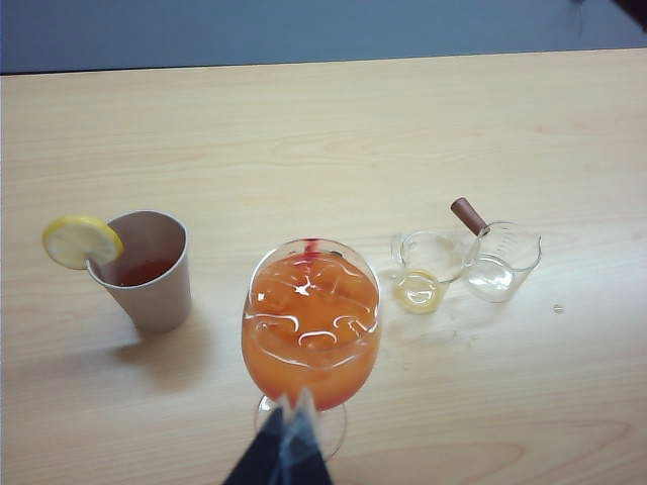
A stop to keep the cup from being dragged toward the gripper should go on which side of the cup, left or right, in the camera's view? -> right
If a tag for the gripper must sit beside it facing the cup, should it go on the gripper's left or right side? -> left
